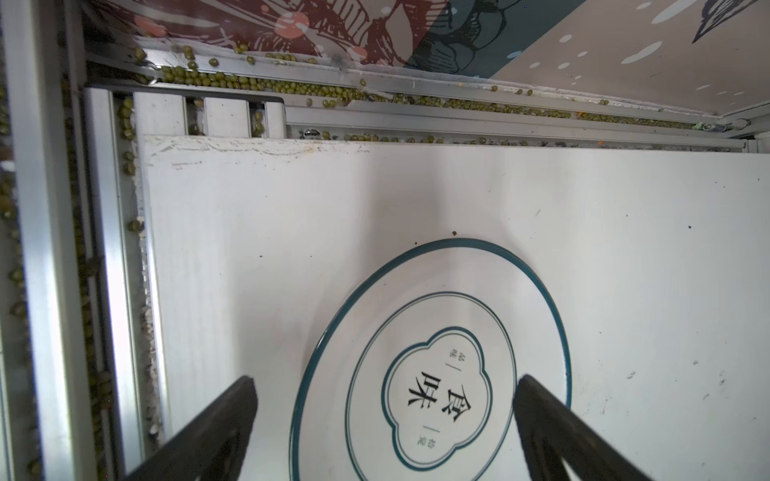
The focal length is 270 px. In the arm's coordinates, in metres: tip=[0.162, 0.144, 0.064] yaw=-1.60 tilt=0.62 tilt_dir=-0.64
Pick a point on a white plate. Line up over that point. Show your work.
White plate: at (450, 323)
Spot straight below the gripper: (345, 343)
Gap right in the picture ≈ 0.066 m
Gap up in the picture ≈ 0.002 m
Picture right, in the arm's axes = (cos(yaw), sin(yaw)) = (cos(-1.60), sin(-1.60)) = (-0.029, -1.000)
Picture up, in the arm's axes = (-sin(yaw), cos(yaw)) = (1.000, -0.029)
Move = gap right · picture right + gap up · picture up = 0.066 · (-0.029, -1.000) + 0.002 · (1.000, -0.029) = (0.000, -0.066) m
Goal = tip + move = (0.162, 0.144) + (0.000, -0.066) = (0.162, 0.078) m
Distance to move = √(0.000² + (-0.066)²) = 0.066 m
Lined up before the move (within 0.02 m)? 0.066 ≥ 0.02, so no
